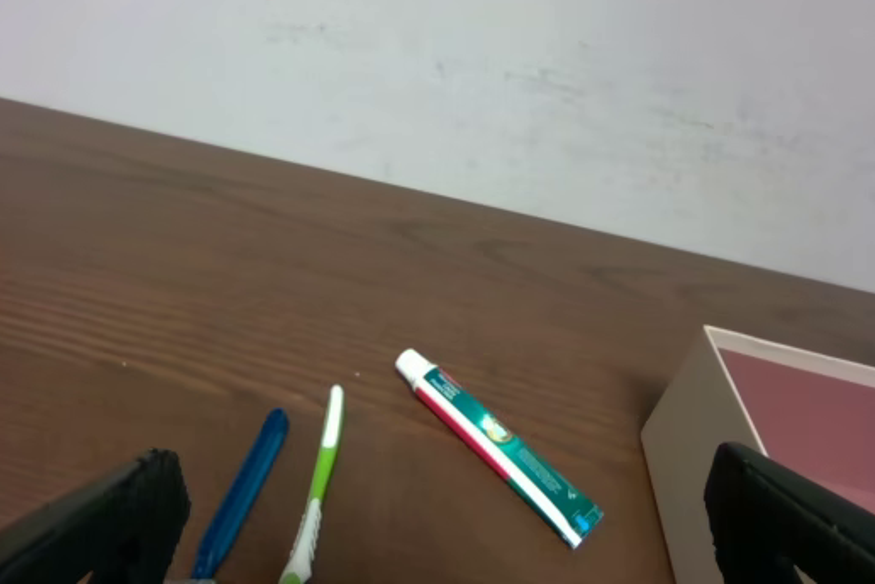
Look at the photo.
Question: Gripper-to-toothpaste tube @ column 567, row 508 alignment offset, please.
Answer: right: 7.0 cm, down: 15.9 cm

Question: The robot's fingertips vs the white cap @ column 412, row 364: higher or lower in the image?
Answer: lower

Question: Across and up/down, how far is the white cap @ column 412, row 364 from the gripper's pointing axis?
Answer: left: 1.3 cm, down: 12.5 cm

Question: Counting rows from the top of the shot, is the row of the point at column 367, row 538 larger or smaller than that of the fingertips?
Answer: larger

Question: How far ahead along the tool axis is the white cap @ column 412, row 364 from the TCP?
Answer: 21.3 cm

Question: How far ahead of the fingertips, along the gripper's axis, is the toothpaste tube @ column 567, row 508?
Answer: 13.3 cm

